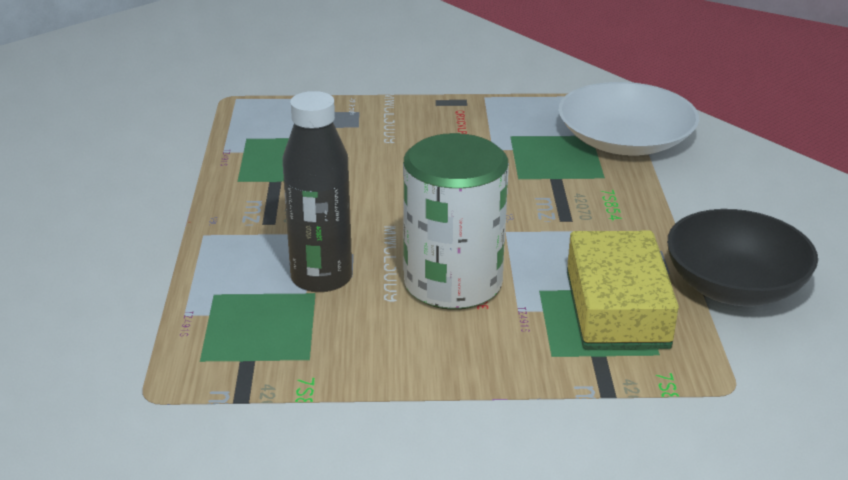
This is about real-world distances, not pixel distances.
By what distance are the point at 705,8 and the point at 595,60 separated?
532 mm

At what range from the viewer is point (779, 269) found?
0.88m

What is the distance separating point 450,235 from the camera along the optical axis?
80.6 cm

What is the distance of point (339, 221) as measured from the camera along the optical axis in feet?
2.75

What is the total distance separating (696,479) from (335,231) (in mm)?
305

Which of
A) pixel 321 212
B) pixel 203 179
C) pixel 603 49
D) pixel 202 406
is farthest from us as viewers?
pixel 603 49

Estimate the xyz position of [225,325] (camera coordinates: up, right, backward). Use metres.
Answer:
(-0.061, -0.142, -0.830)

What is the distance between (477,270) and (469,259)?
1.3cm

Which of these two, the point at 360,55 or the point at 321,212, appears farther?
the point at 360,55

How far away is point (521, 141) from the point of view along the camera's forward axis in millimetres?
1061

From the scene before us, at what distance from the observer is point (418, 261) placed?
2.727 feet

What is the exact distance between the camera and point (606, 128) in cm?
107.4

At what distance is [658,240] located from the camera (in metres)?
0.93

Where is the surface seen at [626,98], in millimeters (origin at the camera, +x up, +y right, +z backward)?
(134, 192, -1100)

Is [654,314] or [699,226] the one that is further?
[699,226]

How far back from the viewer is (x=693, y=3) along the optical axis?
353.0 cm

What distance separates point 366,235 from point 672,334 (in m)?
0.26
